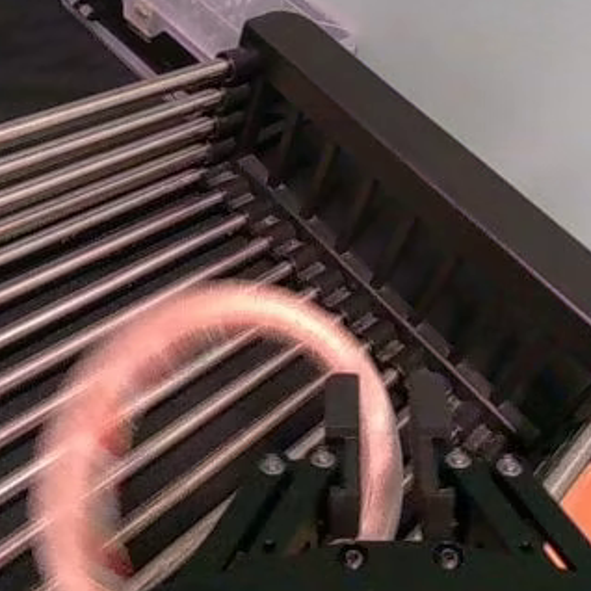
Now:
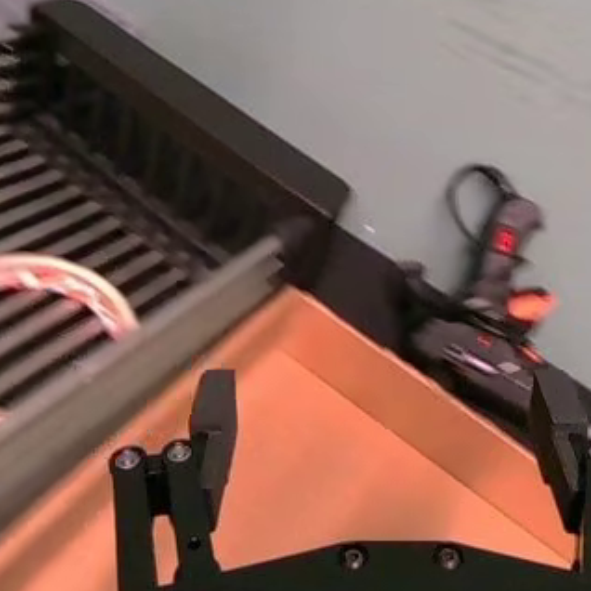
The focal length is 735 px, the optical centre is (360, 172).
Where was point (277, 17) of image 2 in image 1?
[552, 48]
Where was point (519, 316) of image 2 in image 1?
out of view
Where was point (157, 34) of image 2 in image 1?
[376, 45]
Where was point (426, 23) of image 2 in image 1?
out of view
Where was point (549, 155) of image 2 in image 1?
out of view
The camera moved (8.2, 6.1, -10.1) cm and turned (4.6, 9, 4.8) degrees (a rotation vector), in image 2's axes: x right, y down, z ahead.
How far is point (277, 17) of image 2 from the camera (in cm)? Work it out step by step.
Same point in image 1: (552, 48)
Lens distortion: small
With the camera's turn undone = (552, 48) rotated by (-4.6, -9, -4.8) degrees = (423, 100)
Disparity in x = 423 - 277 = 146 px
Pixels from centre = 423 - 360 = 63 px
Depth = (focal length * move right - pixels from centre * move ahead) / disparity = (735 * 8.2 - 63 * (-10.1)) / 146 = (6027 - (-636.3)) / 146 = 6663.3 / 146 = 45.6 cm
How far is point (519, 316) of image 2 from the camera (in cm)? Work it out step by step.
Same point in image 1: out of view, so can't triangulate
Estimated depth ≈ 38.5 cm
